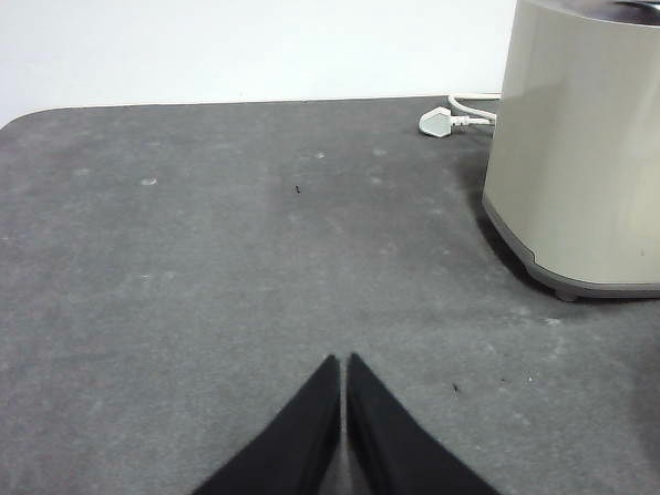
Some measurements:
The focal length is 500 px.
Input: Find the distance between the spot at (x=151, y=133) and the camera. Use mm. Just the number.
Output: 613
Input: Which object, the spot at (x=530, y=241) or the spot at (x=126, y=151), has more distance to the camera?
Output: spot at (x=126, y=151)
Input: The spot at (x=466, y=279) from the spot at (x=560, y=107), distance, in mm? Just the number.
Output: 130
Input: depth from camera for the spot at (x=560, y=107)
Use mm. Just the number.
Output: 283
Input: Give me the range from the camera to the spot at (x=466, y=279). Use mm. Just the number.
Output: 356
